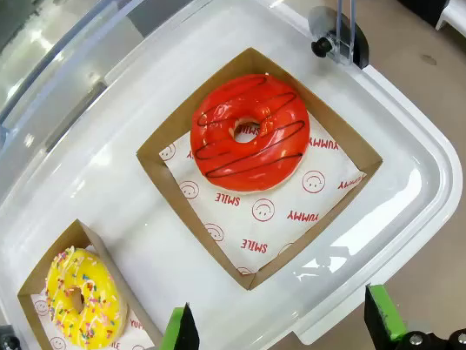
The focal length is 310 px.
To grasp the reddish donut at (x=256, y=164), the gripper must open about 9cm.
